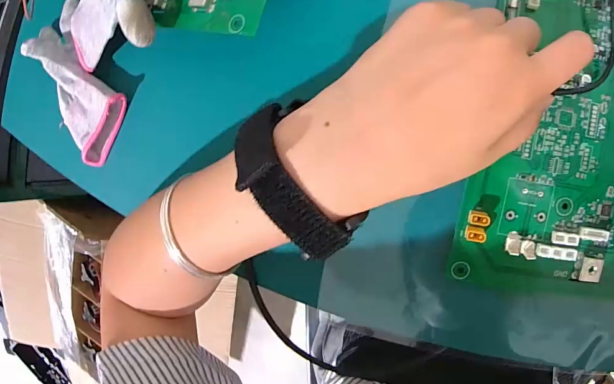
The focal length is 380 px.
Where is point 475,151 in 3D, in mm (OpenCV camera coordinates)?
(69, -16, 146)

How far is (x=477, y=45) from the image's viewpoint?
13.1 centimetres

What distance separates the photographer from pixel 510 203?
0.190 meters

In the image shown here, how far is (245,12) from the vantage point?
0.194 meters

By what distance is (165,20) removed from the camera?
0.225 metres

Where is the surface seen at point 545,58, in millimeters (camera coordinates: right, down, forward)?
(99, -55, 131)

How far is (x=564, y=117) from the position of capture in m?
0.174

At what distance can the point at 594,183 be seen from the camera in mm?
172

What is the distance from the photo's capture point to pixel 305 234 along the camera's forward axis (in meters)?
0.155

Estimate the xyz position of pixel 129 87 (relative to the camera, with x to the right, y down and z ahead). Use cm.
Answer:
(-14.6, -7.5, 27.6)

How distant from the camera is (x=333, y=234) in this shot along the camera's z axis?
0.154m

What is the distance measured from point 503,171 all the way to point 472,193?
0.021 meters

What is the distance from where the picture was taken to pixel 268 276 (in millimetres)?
250
